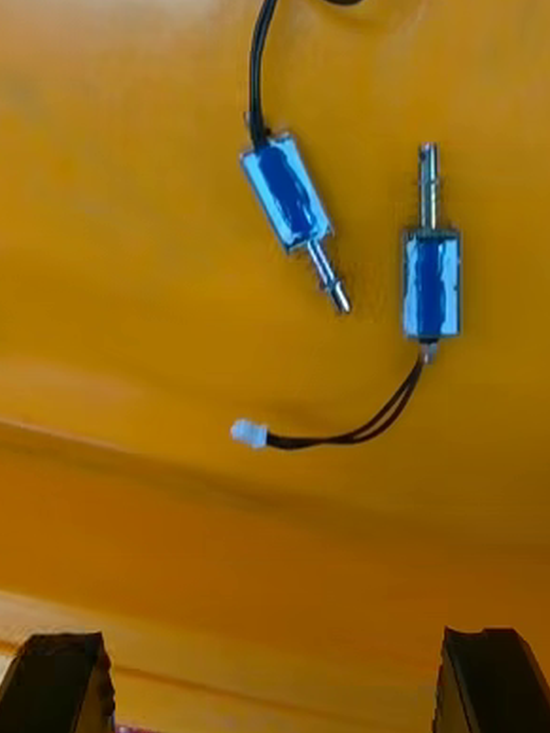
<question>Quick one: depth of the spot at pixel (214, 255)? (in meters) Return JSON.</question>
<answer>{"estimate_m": 0.212}</answer>
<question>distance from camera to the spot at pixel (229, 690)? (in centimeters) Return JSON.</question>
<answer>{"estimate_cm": 18.7}</answer>
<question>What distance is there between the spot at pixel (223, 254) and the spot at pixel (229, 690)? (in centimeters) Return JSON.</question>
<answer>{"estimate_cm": 11.3}</answer>
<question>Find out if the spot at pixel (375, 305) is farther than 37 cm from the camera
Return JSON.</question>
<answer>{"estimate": false}</answer>
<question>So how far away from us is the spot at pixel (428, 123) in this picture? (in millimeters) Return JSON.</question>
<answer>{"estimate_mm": 196}</answer>
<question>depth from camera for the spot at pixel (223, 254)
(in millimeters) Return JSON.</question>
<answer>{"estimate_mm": 211}</answer>
